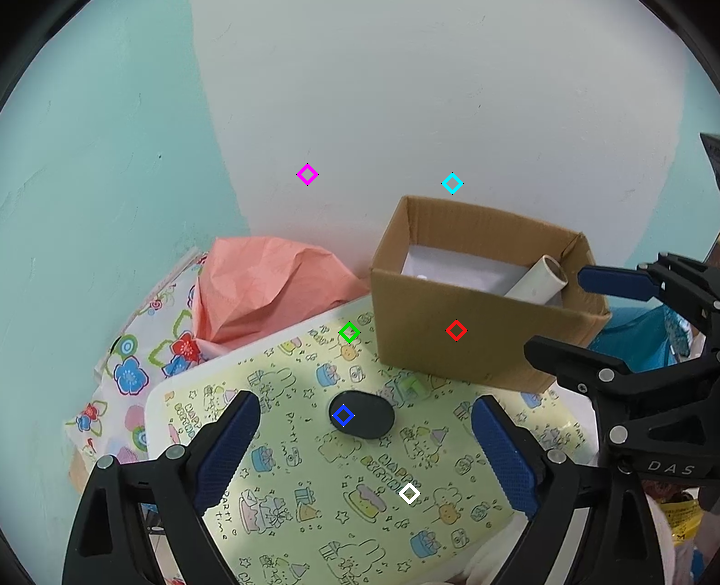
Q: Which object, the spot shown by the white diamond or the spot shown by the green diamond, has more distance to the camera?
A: The spot shown by the green diamond.
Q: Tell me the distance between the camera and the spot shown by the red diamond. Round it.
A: 25 cm.
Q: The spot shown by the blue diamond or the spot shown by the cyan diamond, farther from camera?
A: The spot shown by the cyan diamond.
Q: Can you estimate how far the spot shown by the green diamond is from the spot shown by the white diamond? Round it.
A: 22 cm.
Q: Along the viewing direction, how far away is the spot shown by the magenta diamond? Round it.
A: 41 cm.
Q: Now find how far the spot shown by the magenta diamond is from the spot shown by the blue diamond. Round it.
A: 35 cm.
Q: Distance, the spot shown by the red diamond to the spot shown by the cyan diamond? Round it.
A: 22 cm.
